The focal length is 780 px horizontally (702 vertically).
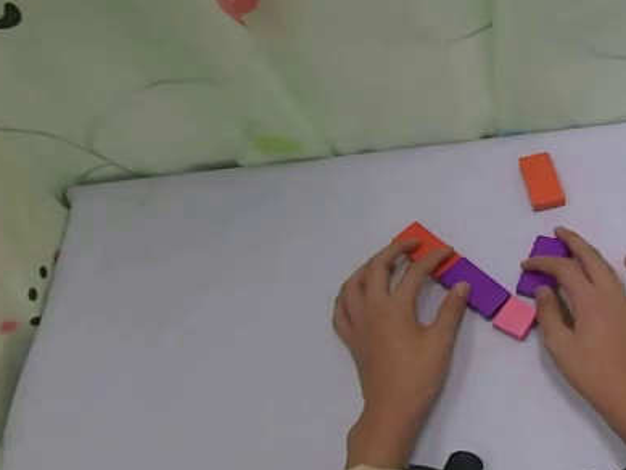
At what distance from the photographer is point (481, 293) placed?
2.194ft

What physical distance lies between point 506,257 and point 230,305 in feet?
0.780

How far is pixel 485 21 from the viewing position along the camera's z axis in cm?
62.1

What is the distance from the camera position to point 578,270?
0.617 meters

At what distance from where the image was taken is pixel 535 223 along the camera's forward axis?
0.686 metres

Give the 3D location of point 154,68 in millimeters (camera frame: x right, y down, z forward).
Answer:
(-126, -154, 708)

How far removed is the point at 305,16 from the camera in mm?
638

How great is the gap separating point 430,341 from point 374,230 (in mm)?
146

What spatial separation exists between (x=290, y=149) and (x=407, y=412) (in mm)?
315

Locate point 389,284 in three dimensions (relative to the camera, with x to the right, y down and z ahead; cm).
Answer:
(6.1, 4.5, 66.1)

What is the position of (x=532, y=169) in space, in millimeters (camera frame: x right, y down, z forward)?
(198, -65, 715)

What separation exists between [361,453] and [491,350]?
13.8 cm

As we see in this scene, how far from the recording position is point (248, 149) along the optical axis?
31.17 inches

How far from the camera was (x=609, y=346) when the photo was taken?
0.577 meters

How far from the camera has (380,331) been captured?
0.631 meters

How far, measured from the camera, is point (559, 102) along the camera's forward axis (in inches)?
27.69

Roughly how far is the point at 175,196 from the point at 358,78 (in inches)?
9.05

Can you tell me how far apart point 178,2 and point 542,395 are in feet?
1.424
